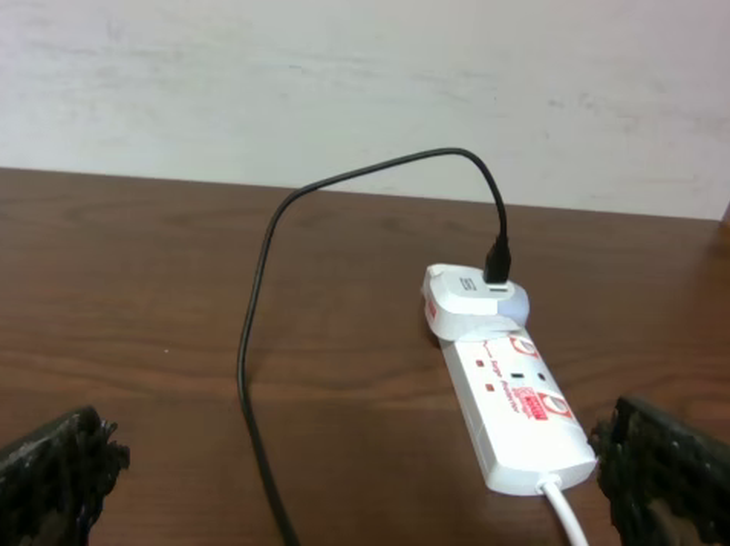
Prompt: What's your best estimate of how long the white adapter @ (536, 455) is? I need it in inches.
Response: 6.3

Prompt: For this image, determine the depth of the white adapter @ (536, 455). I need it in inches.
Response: 10.7

